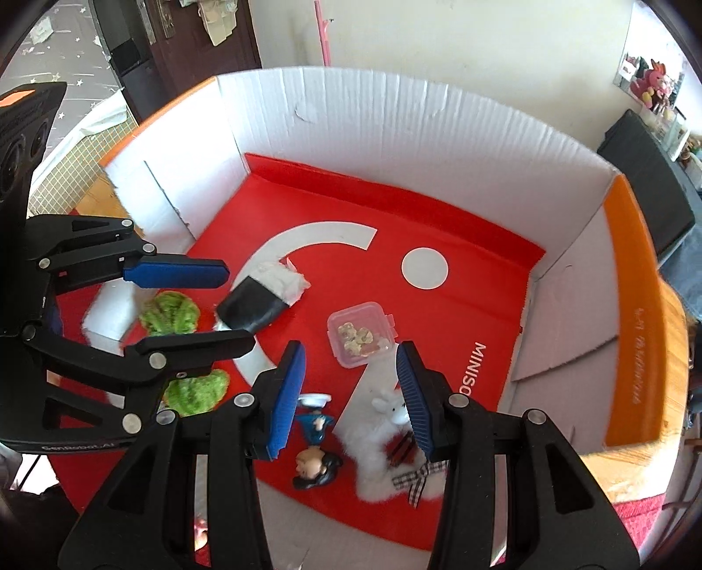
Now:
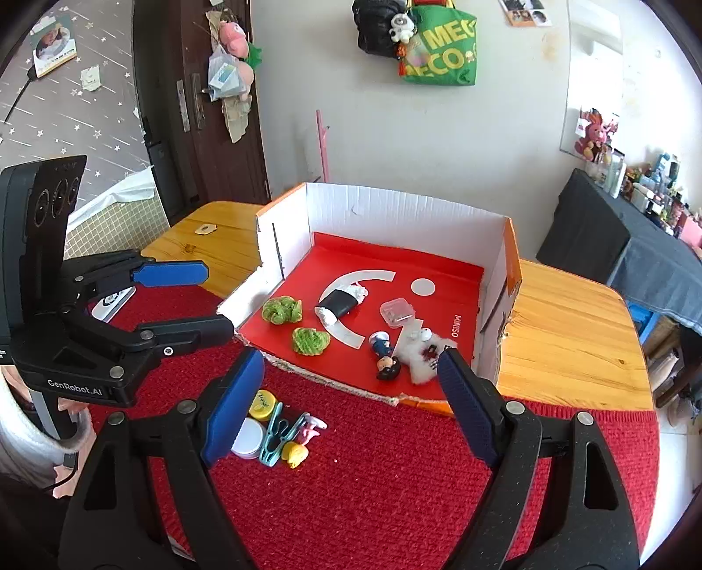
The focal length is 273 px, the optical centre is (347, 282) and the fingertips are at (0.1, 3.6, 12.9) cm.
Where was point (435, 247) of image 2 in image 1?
[456, 192]
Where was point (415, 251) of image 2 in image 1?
[417, 194]
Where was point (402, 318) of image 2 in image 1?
[368, 344]
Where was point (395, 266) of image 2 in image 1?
[379, 219]
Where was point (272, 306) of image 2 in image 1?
[146, 316]
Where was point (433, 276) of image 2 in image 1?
[447, 245]
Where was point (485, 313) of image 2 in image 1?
[537, 348]
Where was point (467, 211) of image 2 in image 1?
[538, 135]
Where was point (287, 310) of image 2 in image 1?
[167, 321]
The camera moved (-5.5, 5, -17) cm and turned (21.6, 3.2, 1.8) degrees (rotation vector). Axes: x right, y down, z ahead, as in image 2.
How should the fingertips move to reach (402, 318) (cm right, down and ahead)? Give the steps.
In image 1: (368, 344)
Lens distortion: small
Without the rotation = (368, 344) rotated by (-21.6, -3.2, -1.8) degrees = (359, 468)
Disparity in y = 468 − 318 = 150 px
Pixels from centre = 468 − 282 = 186 px
Depth = (focal length × move down − pixels from centre × move ahead) ÷ disparity = (273 × 5 − 186 × (-17)) ÷ 150 = (1365 − (-3162)) ÷ 150 = 4527 ÷ 150 = 30.2 cm
Right of the camera = (x − centre x) × depth ÷ focal length = (402 − 347) × 30.2 ÷ 273 = 6.1 cm
Down from the camera = (y − centre y) × depth ÷ focal length = (318 − 282) × 30.2 ÷ 273 = 4.0 cm
Offset = (right, down, depth) − fingertips = (6.1, 4.0, 30.2) − (0.1, 3.6, 12.9) = (6.0, 0.4, 17.3) cm
Would the fingertips close on that exact spot? no
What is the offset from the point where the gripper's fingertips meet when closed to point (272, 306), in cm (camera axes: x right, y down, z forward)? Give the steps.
In image 1: (146, 316)
Lens distortion: too large to triangulate
Estimated depth ≈ 29.1 cm
Right of the camera ≈ -8.2 cm
Down from the camera ≈ 2.6 cm
Offset = (right, down, depth) − fingertips = (-8.2, 2.6, 29.1) − (0.1, 3.6, 12.9) = (-8.3, -1.0, 16.2) cm
Would the fingertips close on that exact spot? no
